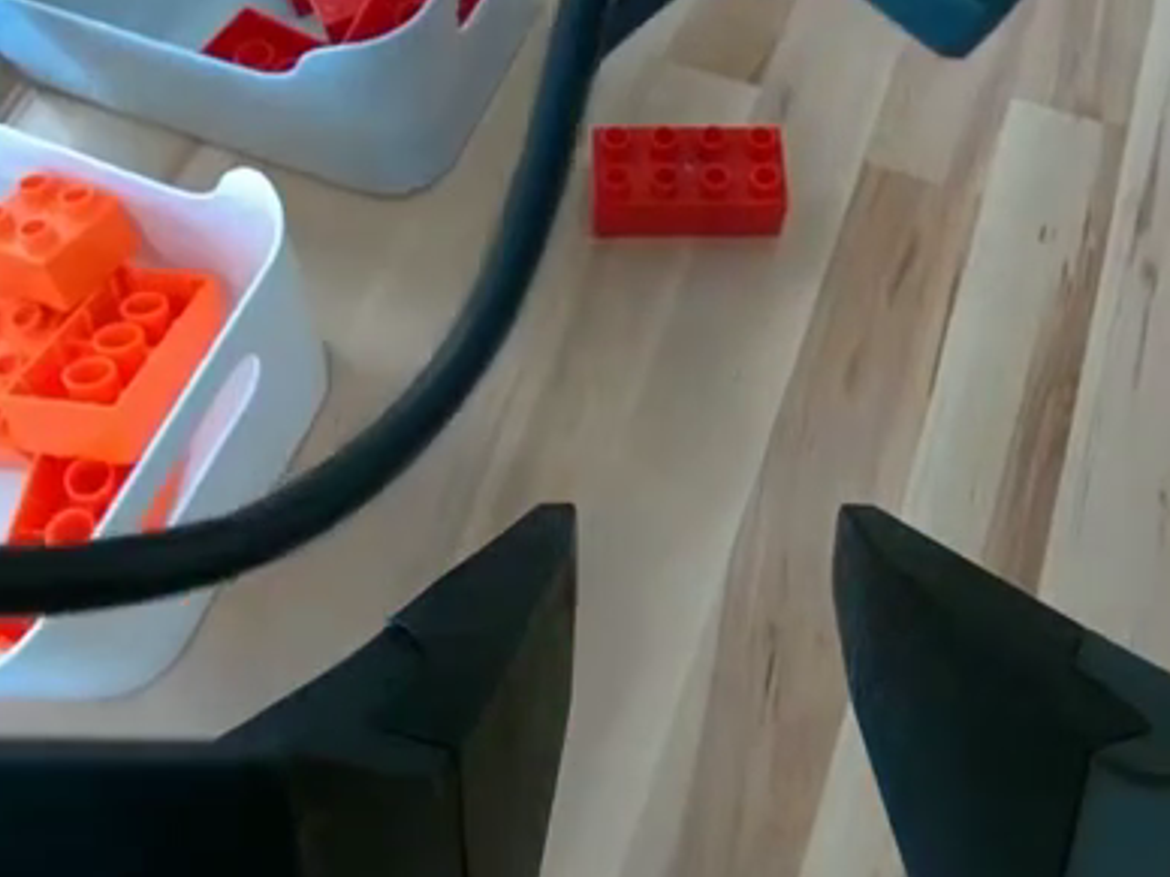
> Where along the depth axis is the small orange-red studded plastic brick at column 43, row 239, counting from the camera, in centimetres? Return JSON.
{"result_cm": 26.7}
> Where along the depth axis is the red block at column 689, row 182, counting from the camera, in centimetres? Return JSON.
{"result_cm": 31.8}
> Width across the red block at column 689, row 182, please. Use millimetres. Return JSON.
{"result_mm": 36}
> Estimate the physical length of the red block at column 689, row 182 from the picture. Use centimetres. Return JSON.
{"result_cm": 6.1}
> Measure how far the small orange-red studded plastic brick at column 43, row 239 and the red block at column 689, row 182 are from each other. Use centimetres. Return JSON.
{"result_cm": 18.9}
